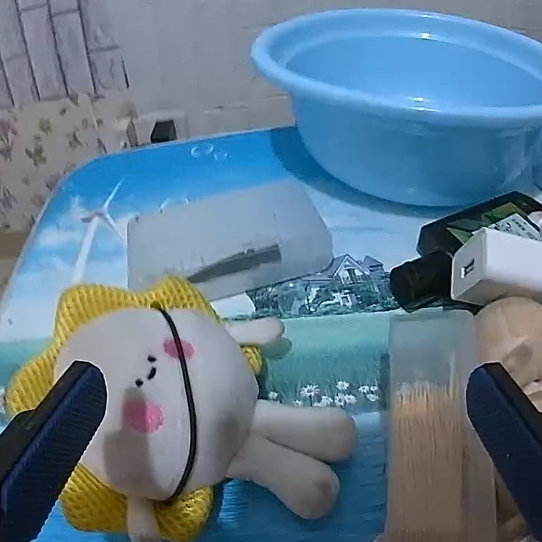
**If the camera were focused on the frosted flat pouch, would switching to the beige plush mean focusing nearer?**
yes

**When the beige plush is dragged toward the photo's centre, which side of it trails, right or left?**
right

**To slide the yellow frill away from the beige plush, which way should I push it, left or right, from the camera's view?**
left

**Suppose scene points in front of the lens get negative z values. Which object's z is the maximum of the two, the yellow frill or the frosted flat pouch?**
the yellow frill

